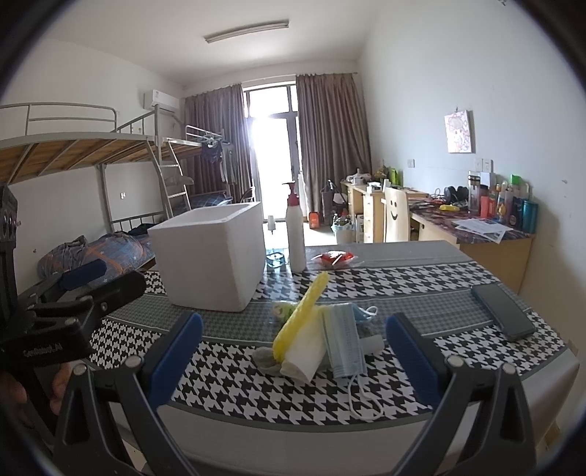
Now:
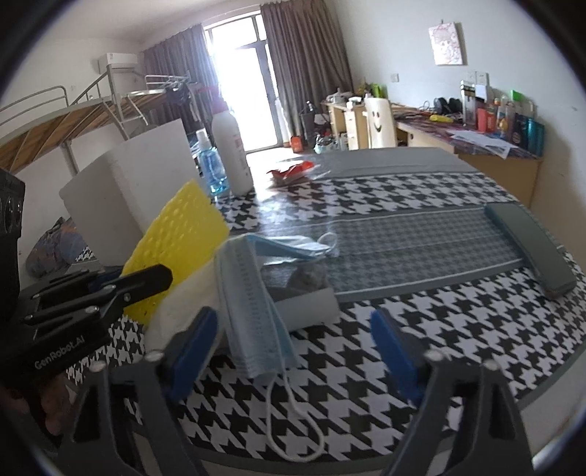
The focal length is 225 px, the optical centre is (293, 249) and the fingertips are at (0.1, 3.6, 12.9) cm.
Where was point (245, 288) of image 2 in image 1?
[344, 329]
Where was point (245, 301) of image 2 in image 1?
[344, 336]
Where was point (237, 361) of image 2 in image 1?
[336, 368]
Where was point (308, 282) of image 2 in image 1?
[366, 331]
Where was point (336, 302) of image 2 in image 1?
[383, 342]
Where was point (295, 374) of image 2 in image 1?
[361, 379]
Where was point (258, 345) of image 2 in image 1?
[348, 359]
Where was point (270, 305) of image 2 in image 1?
[358, 338]
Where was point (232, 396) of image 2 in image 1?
[325, 393]
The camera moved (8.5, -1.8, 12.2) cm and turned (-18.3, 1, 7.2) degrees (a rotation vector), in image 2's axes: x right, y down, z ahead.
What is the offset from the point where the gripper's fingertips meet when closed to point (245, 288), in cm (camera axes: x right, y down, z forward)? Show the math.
In image 1: (344, 329)
Lens distortion: too large to triangulate
Depth by eye ≈ 11.6 cm
Right of the camera = (x − centre x) × depth / focal length = (245 − 293) × 11.6 / 225 = -2.5 cm
Down from the camera = (y − centre y) × depth / focal length = (288 − 249) × 11.6 / 225 = 2.0 cm
From the fingertips = (right, down, depth) − fingertips = (-2.5, 2.0, 11.6) − (0.1, 3.6, 12.9) = (-2.6, -1.6, -1.3) cm
Is that point where the fingertips would close? no
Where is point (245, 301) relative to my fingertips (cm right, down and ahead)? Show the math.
In image 1: (344, 336)
Lens distortion: too large to triangulate
Depth by eye ≈ 11.5 cm
Right of the camera = (x − centre x) × depth / focal length = (245 − 293) × 11.5 / 225 = -2.5 cm
Down from the camera = (y − centre y) × depth / focal length = (301 − 249) × 11.5 / 225 = 2.7 cm
From the fingertips = (right, down, depth) − fingertips = (-2.5, 2.7, 11.5) − (0.1, 3.6, 12.9) = (-2.6, -0.9, -1.4) cm
Is that point where the fingertips would close? maybe
